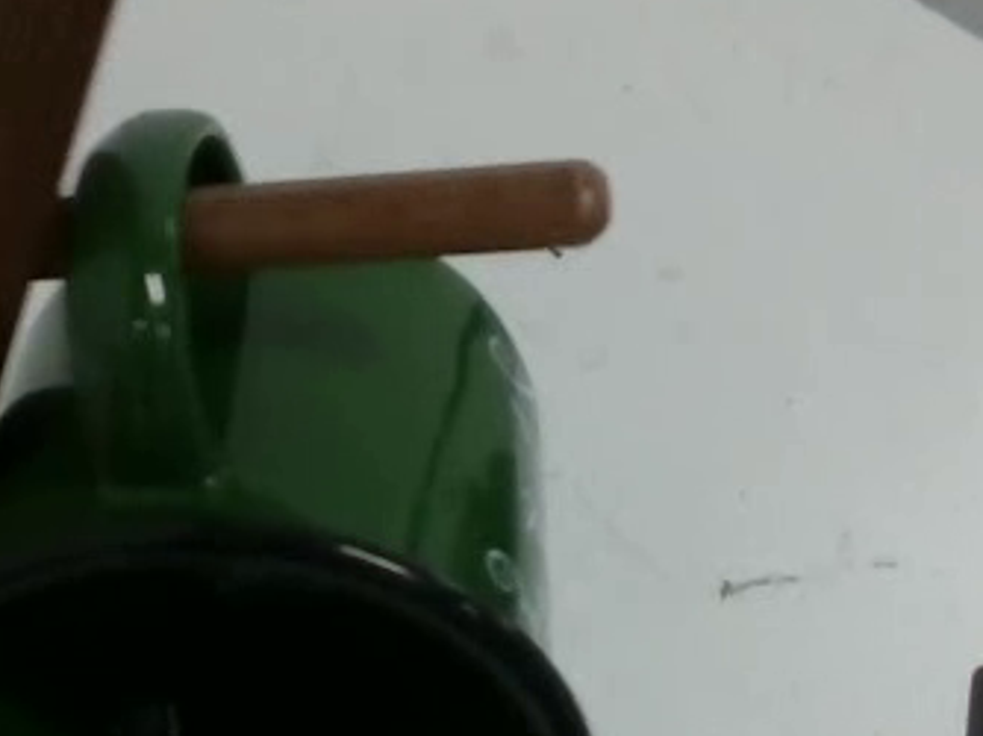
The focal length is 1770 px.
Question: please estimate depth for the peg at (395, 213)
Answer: Approx. 18.6 centimeters

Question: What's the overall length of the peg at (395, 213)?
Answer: Approx. 4.4 centimeters

